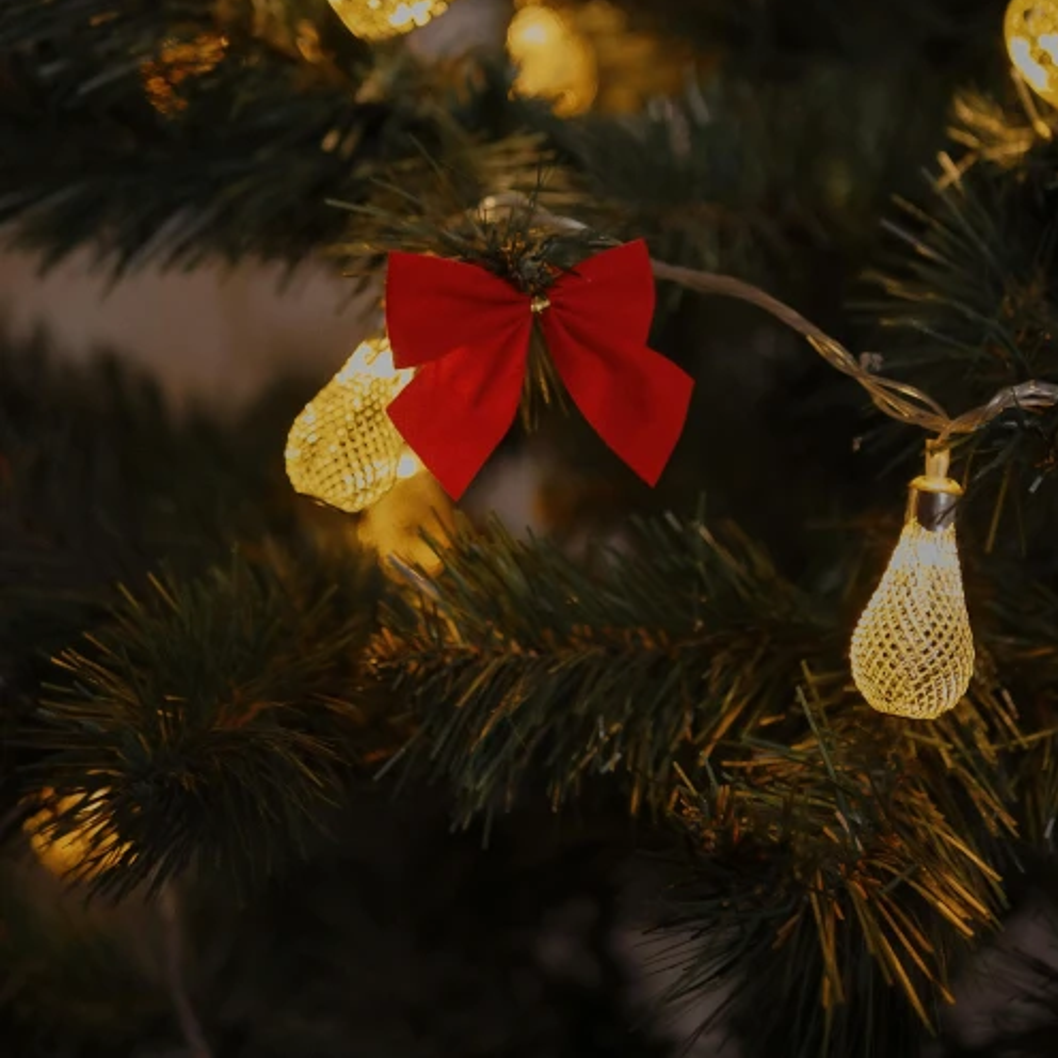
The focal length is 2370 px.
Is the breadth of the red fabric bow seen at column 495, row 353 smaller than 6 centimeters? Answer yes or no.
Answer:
no
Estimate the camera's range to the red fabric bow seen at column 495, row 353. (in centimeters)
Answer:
approx. 60.7 centimeters
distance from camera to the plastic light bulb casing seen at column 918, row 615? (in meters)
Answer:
approx. 0.589 meters
